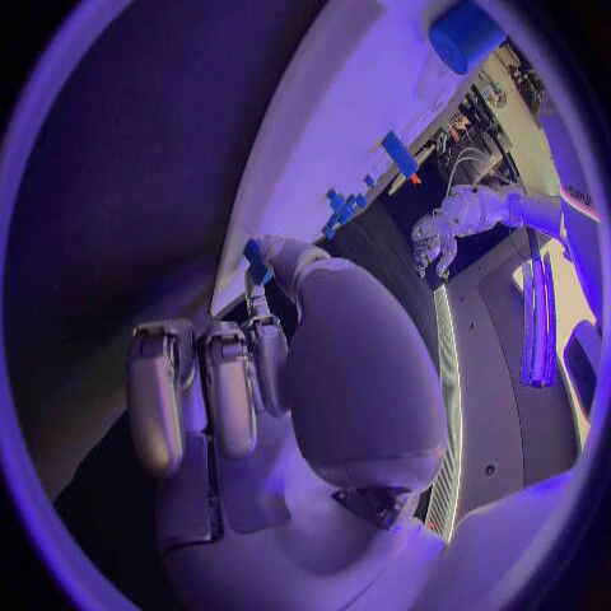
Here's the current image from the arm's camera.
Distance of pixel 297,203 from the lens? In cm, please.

I'd say 11.1 centimetres.

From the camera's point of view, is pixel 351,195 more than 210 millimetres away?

Yes.

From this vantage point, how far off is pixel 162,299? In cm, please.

Depth: 9.7 centimetres.

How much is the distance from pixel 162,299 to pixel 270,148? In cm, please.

10.3 centimetres or so.

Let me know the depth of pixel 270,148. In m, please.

It's 0.066 metres away.

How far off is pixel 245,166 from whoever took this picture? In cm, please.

It's 7.7 centimetres away.

